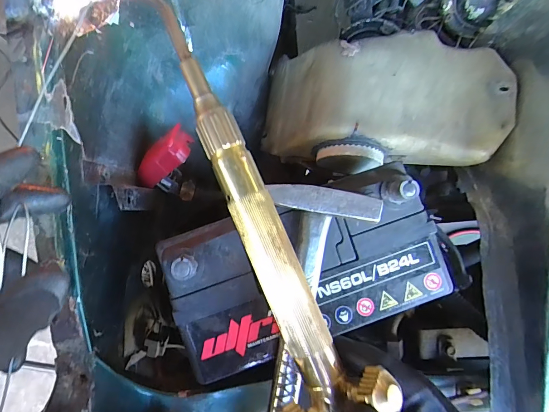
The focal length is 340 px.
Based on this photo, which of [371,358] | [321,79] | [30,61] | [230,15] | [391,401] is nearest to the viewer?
[391,401]

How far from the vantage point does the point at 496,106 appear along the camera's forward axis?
0.368 metres

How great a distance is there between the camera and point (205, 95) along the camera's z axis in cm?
21.8

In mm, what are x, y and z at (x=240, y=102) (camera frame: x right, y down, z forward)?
(-42, -124, 413)

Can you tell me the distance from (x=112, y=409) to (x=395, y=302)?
9.62 inches

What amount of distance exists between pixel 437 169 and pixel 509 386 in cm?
27.2

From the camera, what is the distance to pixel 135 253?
0.363 meters

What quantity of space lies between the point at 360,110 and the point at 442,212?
33.8 cm

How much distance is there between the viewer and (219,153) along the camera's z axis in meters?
0.211

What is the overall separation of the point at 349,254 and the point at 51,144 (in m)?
0.246

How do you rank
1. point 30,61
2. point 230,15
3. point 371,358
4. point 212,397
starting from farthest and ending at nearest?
point 230,15 → point 212,397 → point 30,61 → point 371,358

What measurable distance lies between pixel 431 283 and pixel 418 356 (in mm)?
144

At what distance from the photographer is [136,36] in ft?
1.007

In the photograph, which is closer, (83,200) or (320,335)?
(320,335)

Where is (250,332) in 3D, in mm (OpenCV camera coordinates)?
(-20, 103, 280)

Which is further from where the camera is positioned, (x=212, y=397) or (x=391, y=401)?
(x=212, y=397)

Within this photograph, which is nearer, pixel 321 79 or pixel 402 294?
pixel 402 294

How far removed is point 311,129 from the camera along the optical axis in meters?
0.362

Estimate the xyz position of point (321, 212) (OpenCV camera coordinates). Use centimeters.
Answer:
(3.5, 0.5, 27.3)

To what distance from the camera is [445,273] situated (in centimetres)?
30.4

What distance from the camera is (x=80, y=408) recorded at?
10.05 inches

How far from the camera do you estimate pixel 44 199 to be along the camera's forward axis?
209 mm

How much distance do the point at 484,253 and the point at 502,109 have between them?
0.475ft
